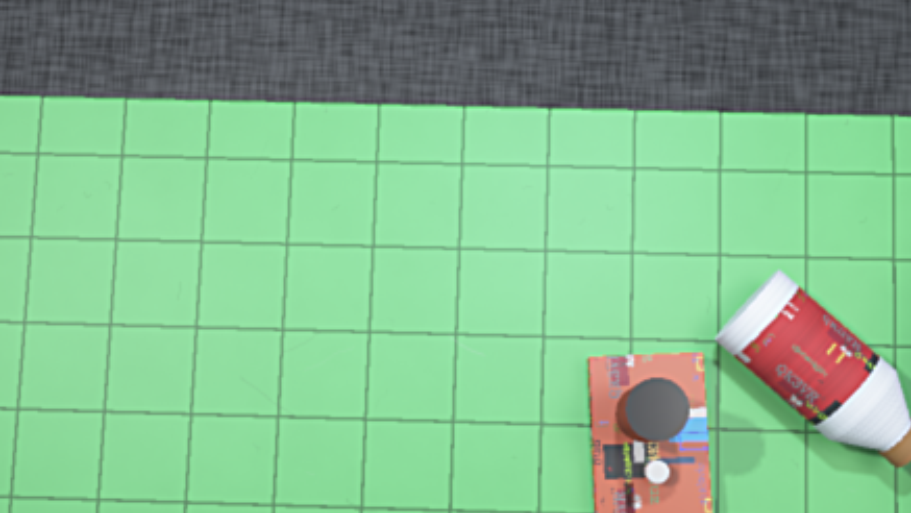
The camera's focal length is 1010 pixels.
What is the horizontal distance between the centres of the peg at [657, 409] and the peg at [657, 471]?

0.04 m

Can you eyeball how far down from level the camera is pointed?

78 deg

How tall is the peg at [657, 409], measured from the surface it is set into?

0.07 m

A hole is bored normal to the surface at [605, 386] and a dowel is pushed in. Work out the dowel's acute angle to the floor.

90 deg

